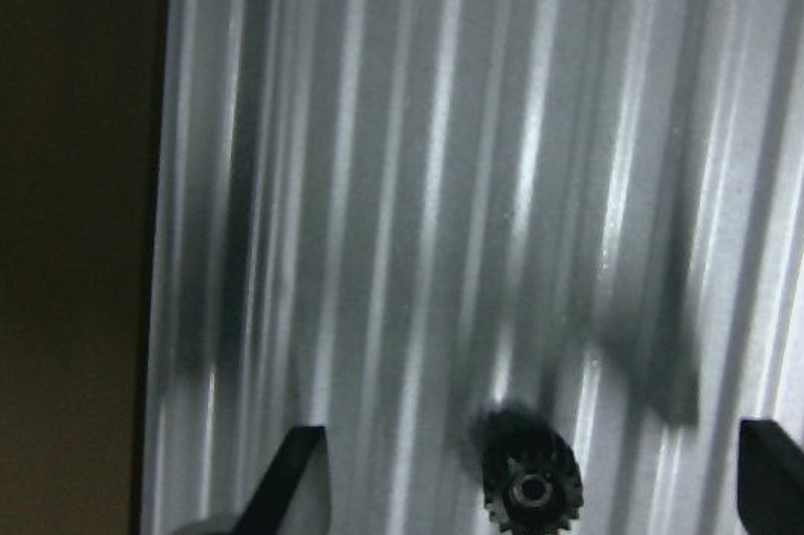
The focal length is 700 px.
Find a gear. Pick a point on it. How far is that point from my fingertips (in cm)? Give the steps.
Where the fingertips would meet: pixel (528, 442), depth ≈ 16.0 cm
Gear: pixel (531, 476), depth ≈ 15.4 cm
Forward = object depth − fingertip depth = 15.4 − 16.0 = -0.6 cm
Right of the fingertips ≈ 0.0 cm
Down from the fingertips ≈ 0.5 cm
Distance = √(forward² + right² + down²) = √((-0.6)² + 0.0² + 0.5²) = 0.8 cm
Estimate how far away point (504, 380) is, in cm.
15.8
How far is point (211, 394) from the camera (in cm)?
15.9
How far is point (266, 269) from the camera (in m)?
0.155
